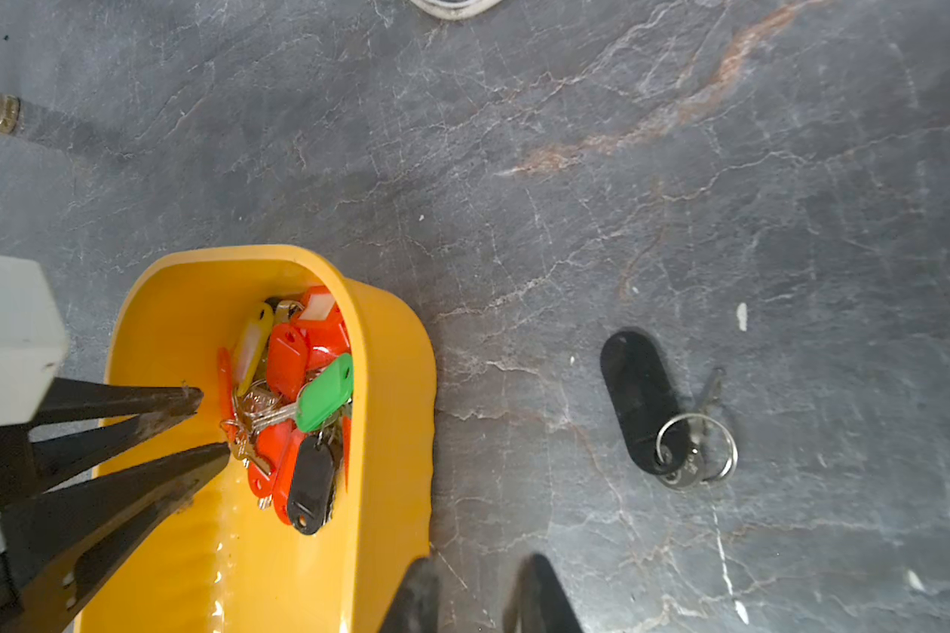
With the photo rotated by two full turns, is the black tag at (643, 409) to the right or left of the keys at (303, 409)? Right
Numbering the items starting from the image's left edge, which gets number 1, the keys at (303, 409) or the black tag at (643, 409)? The keys
